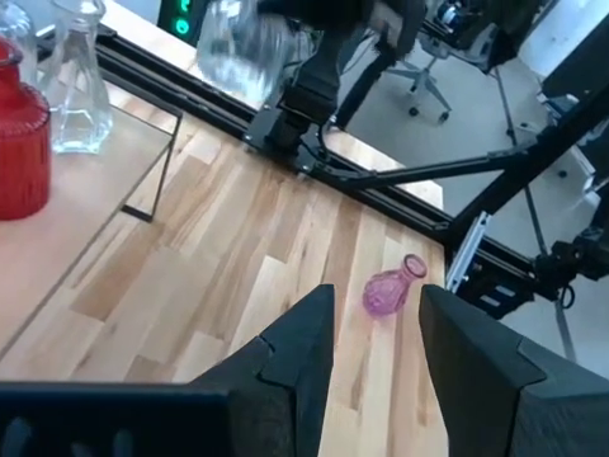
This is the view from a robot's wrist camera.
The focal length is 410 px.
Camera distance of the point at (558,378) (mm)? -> 56
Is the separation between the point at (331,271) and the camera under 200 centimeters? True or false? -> true
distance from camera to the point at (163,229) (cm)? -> 55.3
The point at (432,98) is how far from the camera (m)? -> 3.434
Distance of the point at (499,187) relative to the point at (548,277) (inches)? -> 11.2
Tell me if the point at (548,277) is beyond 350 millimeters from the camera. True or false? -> true
